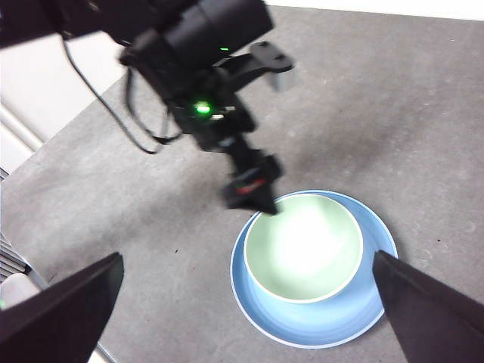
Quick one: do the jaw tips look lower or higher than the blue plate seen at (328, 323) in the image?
Higher.
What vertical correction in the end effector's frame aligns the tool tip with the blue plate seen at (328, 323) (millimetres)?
Down: 217 millimetres.
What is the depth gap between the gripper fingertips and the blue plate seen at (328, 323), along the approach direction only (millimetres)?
196 millimetres.
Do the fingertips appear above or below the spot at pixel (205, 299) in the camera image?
Above.
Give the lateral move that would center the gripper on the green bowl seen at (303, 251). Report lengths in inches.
Right: 2.8 inches.
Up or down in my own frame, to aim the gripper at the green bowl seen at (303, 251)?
Down.
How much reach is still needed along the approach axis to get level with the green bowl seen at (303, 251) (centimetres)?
27.7 centimetres.
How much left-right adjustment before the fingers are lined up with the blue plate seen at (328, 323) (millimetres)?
Right: 90 millimetres.
